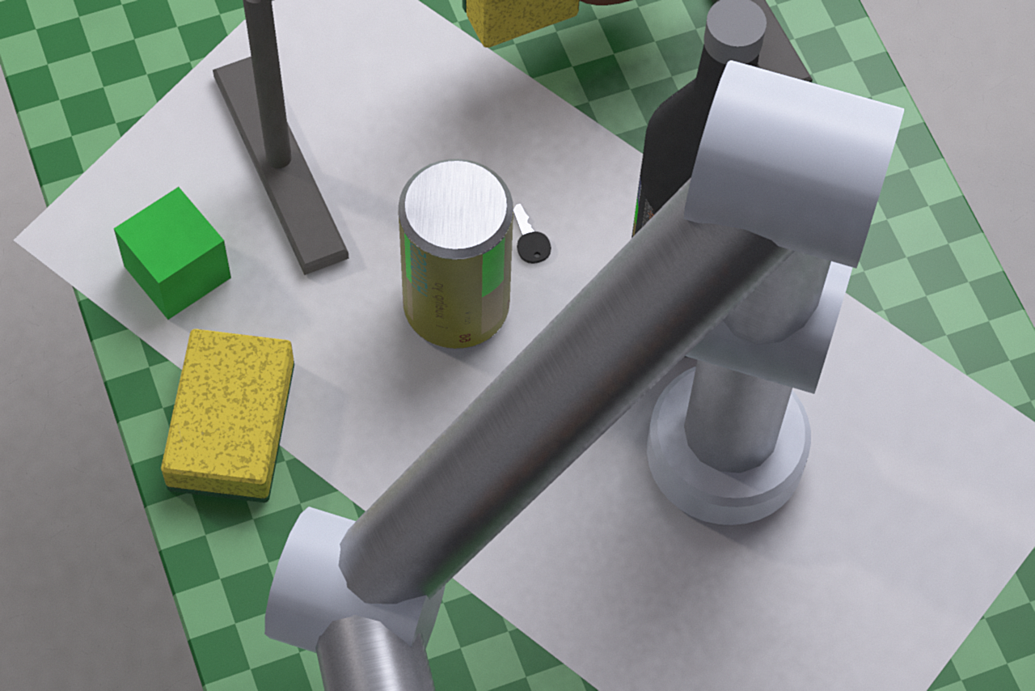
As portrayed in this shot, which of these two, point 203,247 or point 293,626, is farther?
point 203,247

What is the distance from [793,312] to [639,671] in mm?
281

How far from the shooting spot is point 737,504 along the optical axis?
1.313m

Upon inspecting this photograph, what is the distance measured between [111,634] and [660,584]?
2.612 ft

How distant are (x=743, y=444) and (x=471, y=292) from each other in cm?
18.2

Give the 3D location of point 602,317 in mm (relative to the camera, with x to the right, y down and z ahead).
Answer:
(39, -13, 1035)

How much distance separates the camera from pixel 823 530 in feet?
4.402

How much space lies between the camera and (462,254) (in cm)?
128.4

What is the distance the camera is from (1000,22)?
2.293 metres

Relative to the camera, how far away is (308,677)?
1294 millimetres

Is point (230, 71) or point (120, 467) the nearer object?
point (230, 71)

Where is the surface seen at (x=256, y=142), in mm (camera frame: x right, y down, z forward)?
(-166, -129, 1441)

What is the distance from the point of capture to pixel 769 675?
1300 millimetres

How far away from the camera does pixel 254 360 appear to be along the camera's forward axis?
1.350m

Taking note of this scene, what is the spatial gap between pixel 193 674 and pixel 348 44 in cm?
69.8

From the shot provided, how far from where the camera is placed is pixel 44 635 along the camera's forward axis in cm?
197.8

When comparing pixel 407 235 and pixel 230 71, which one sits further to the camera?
pixel 230 71
